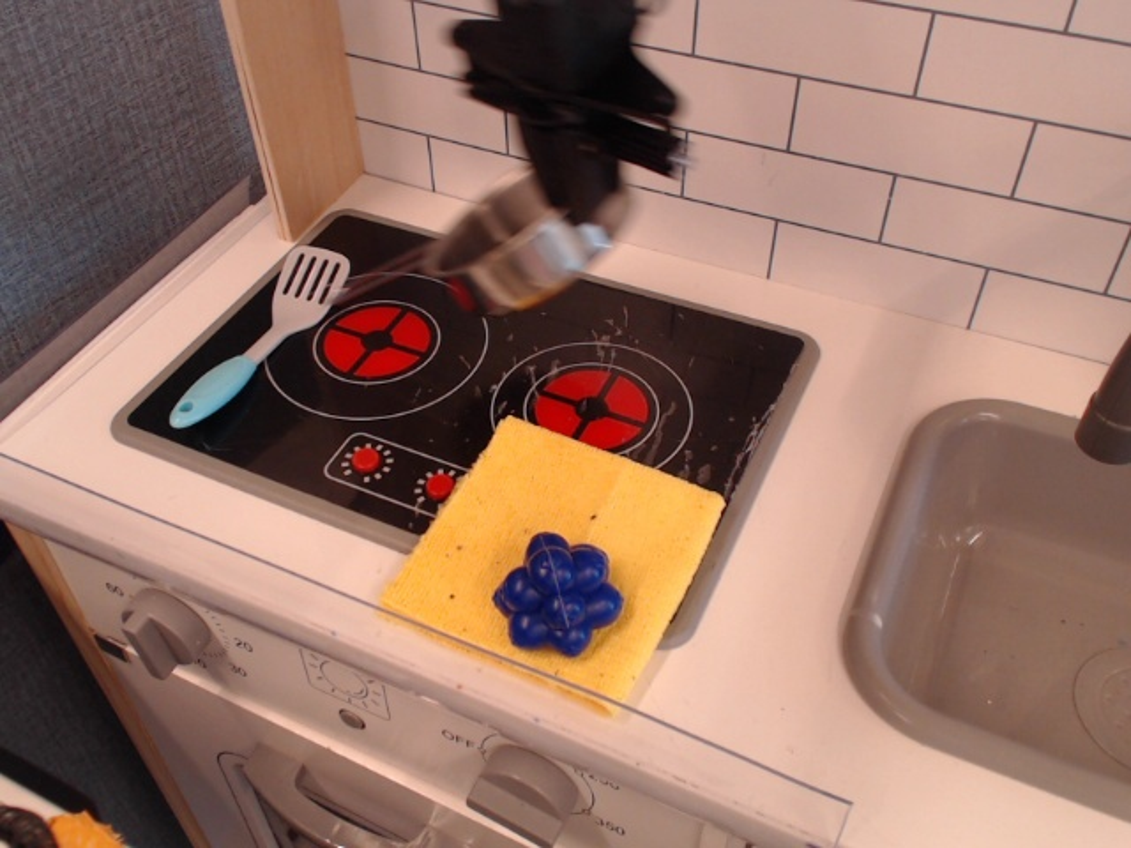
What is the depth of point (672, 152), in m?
0.376
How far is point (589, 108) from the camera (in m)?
0.385
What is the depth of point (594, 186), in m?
0.405
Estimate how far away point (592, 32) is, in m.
0.370
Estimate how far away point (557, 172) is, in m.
0.424
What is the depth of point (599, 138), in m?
0.391
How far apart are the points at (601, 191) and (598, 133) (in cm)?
3.8
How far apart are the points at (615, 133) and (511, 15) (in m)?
0.055
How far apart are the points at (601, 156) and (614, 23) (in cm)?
4.6
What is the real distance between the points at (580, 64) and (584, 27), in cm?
1.3
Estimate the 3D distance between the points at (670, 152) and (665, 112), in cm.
1.8
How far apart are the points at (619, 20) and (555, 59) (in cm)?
3.2
